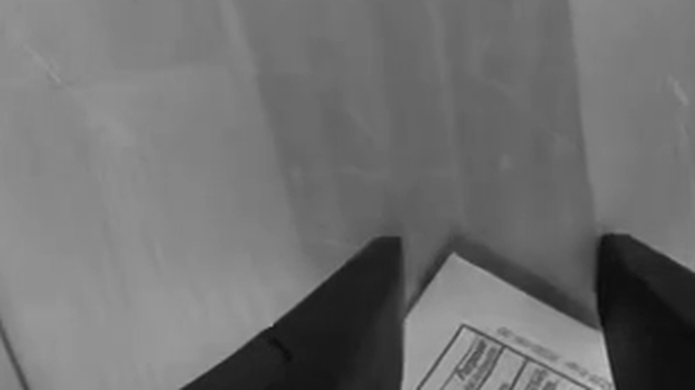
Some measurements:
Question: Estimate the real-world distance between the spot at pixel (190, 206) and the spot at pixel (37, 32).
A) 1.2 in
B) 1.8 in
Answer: A)

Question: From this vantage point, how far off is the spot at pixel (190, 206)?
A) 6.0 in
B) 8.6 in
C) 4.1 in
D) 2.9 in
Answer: C)

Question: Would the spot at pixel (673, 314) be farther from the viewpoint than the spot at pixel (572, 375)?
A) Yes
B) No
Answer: B)

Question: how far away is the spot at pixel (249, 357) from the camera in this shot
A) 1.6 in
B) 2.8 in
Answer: B)

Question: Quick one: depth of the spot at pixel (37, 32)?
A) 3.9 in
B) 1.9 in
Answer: A)

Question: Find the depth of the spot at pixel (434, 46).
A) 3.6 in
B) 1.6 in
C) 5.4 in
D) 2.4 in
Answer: A)

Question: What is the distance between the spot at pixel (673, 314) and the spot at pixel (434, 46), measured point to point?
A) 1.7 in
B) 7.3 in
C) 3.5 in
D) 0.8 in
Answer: A)

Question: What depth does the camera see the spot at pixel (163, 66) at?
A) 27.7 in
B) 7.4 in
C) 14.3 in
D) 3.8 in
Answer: D)

